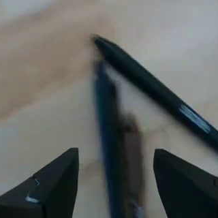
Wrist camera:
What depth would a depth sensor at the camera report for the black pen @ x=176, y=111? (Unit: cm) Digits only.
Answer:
12.4
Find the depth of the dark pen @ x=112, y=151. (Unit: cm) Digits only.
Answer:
12.4
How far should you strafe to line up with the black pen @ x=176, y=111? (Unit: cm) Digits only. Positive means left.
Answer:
-3.5
